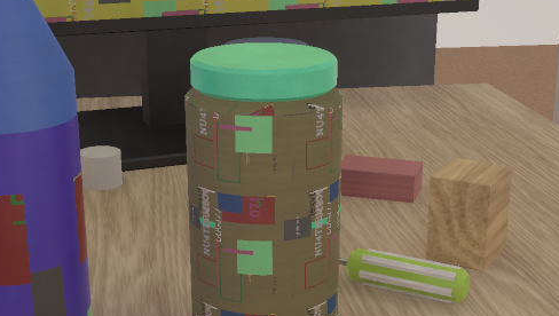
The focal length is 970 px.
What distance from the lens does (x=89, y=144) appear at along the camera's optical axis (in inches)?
32.06

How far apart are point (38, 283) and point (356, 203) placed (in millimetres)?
305

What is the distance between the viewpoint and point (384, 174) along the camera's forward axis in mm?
707

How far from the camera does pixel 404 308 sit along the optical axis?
1.769 ft

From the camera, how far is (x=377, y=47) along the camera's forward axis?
1.276 metres

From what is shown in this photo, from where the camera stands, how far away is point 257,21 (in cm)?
87.0

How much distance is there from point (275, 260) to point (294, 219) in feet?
0.073

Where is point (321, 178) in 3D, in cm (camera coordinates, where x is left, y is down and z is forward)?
(-2.0, 1.0, 46.2)

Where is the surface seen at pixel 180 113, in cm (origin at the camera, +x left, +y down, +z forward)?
(8.9, -3.9, 87.7)

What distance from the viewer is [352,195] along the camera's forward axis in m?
0.719

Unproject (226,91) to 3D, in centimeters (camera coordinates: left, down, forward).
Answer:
(2.4, -3.1, 44.6)

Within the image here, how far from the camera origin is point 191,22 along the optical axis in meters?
0.848

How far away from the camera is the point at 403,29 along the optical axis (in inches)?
50.22

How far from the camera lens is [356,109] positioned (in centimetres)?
97.2

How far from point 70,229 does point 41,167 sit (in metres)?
0.037
